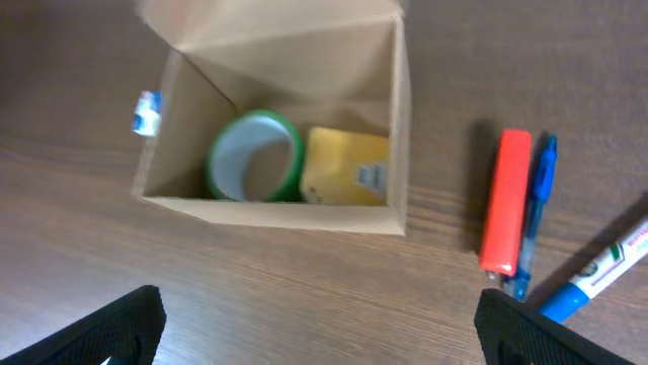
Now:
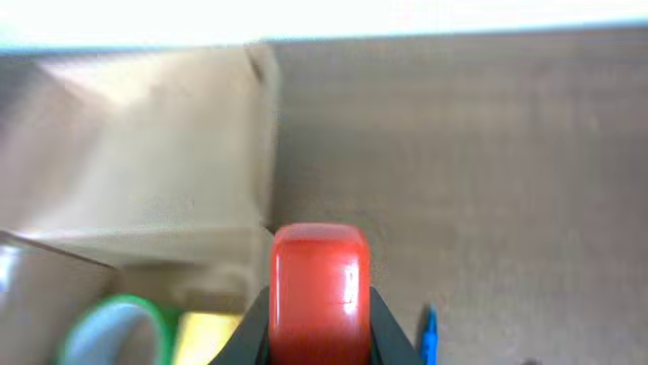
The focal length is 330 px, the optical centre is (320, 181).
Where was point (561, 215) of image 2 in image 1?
out of view
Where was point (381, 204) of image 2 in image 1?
[501, 41]
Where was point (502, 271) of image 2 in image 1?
[644, 98]
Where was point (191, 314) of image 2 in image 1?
[316, 129]
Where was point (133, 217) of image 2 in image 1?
[272, 25]
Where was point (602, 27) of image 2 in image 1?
out of view
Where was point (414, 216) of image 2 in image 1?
[539, 51]
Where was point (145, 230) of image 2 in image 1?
[285, 34]
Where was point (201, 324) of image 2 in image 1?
[326, 137]
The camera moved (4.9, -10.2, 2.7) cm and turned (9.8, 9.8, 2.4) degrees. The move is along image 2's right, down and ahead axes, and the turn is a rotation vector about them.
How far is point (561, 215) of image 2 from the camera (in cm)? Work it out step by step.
Same point in image 1: out of view, so can't triangulate
Estimated depth ≈ 28.5 cm
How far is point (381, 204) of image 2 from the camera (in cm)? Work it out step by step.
Same point in image 1: (501, 41)
Lens distortion: small
Without the rotation = (501, 41) rotated by (-9.8, -9.8, -2.4) degrees = (422, 106)
Shift in y = 106 - 204 = -98 px
Pixels from centre = 106 - 181 = -75 px
Depth = (focal length × move down - pixels from centre × move ahead) / shift = (330 × (-10.2) - (-75) × 2.7) / (-98) = (-3366 - (-202.5)) / (-98) = -3163.5 / (-98) = 32.3 cm
